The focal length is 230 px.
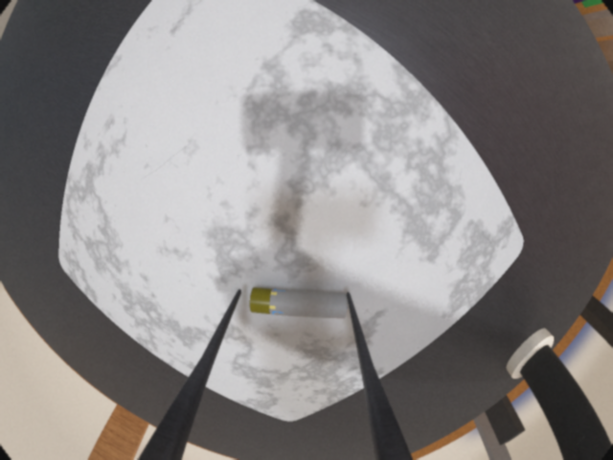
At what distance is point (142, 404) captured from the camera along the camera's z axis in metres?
0.284

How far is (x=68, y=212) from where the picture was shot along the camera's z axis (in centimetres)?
14.5

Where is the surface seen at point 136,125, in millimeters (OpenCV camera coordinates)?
(-120, -74, 121)

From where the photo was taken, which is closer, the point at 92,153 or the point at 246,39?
the point at 246,39

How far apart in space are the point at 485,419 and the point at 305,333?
2709mm

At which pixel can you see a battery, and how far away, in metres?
[298, 303], 0.146 metres

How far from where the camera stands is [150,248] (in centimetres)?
15.4

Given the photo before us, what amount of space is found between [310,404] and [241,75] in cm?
32.2

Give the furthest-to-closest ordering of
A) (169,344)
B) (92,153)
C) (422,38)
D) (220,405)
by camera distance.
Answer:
(220,405) > (169,344) > (92,153) > (422,38)

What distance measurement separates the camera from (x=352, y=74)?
11.2 cm

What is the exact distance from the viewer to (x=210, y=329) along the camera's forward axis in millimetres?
180

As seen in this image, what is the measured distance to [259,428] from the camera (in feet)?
0.870

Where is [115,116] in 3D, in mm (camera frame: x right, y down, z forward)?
(-143, -85, 118)

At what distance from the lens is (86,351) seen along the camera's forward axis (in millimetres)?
237

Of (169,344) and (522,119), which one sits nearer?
(522,119)

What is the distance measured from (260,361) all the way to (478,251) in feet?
0.702

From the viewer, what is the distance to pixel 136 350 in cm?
20.9

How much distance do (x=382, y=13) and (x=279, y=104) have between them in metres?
0.094
